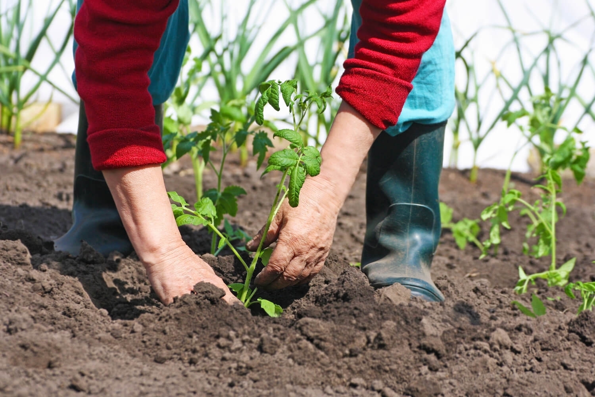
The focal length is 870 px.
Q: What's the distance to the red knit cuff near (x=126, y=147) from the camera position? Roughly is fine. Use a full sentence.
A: The camera is separated from the red knit cuff near (x=126, y=147) by 125 cm.
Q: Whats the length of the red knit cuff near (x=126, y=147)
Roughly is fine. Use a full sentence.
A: Physically, the red knit cuff near (x=126, y=147) is about 10 cm in length.
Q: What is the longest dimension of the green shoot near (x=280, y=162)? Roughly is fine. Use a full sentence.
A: The actual length of the green shoot near (x=280, y=162) is close to 32 cm.
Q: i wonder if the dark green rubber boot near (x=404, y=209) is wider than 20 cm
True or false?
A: false
